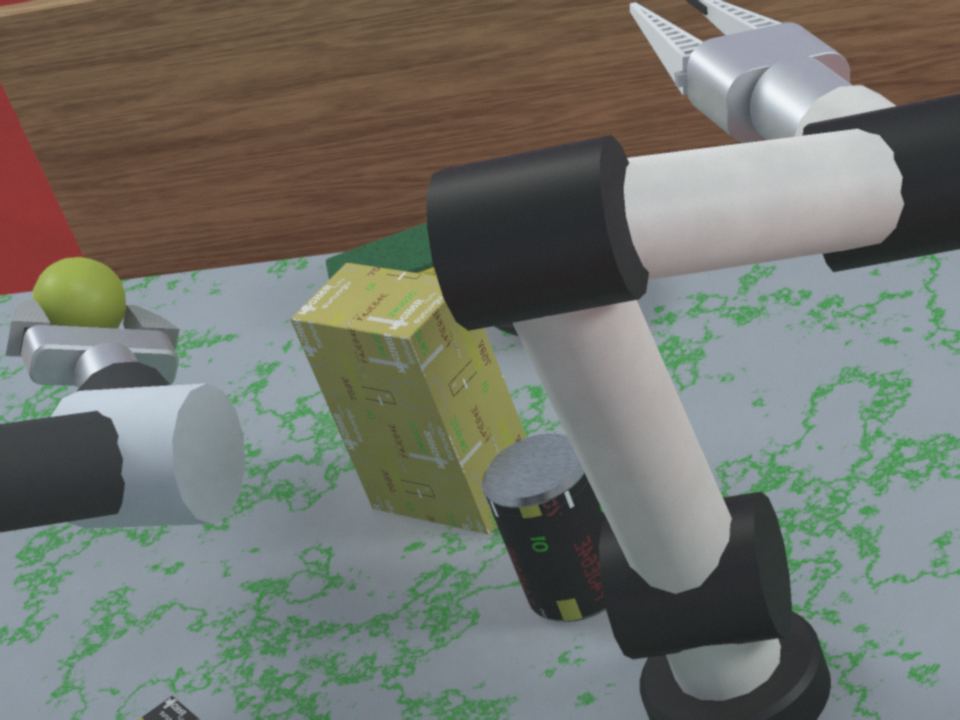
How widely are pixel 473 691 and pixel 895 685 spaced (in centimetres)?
29.0

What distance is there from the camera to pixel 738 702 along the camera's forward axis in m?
1.733

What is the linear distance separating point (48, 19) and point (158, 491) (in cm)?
75.7

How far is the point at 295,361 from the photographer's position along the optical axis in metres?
2.278

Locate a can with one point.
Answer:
[549,525]

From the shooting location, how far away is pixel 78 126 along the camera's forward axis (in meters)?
2.604

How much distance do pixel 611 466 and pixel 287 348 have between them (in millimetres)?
732

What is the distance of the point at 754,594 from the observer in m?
1.674

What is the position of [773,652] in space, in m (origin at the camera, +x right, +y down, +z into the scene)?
(0.181, 0.180, 1.743)

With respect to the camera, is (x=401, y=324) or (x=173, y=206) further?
(x=173, y=206)

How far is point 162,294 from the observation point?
2433 mm

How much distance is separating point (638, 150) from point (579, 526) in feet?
2.219

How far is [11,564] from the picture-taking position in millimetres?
2172

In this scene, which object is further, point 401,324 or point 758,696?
point 401,324

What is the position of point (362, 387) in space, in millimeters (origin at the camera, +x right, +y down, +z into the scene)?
(-82, 19, 1984)

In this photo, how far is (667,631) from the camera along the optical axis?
1.698 meters

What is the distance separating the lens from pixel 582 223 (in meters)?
1.468

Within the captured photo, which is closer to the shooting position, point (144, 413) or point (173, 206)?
point (144, 413)
